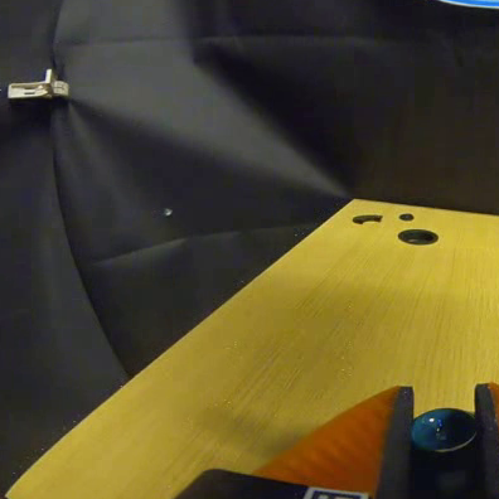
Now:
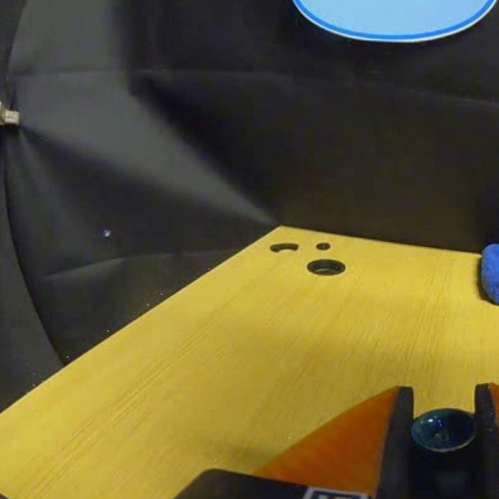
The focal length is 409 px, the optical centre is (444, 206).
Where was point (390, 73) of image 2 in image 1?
[485, 40]
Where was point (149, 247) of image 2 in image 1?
[215, 225]
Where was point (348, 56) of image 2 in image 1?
[441, 23]
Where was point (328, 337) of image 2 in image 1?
[450, 305]
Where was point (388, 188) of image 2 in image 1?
[479, 156]
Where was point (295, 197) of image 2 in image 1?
[376, 168]
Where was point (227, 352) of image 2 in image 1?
[347, 326]
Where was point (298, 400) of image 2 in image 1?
[445, 371]
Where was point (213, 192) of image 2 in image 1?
[287, 164]
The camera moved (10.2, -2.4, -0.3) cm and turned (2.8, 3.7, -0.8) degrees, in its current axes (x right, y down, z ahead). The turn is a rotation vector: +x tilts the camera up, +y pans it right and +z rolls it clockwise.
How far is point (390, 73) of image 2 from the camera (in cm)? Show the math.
Same point in image 1: (485, 40)
Lens distortion: too large to triangulate
Estimated depth ≈ 54.0 cm
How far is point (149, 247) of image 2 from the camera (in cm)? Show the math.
Same point in image 1: (215, 225)
Lens distortion: too large to triangulate
Estimated depth ≈ 59.3 cm
